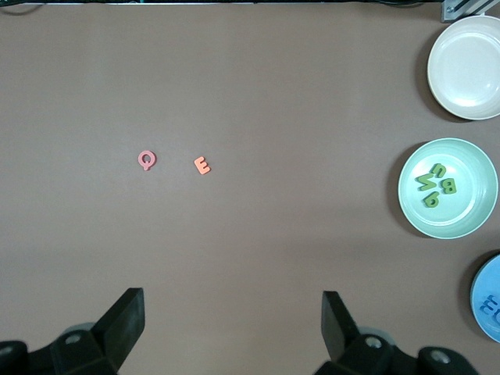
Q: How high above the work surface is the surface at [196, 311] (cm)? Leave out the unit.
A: 0.0
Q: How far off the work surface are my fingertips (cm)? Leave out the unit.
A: 44.7
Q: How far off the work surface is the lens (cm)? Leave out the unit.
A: 61.0
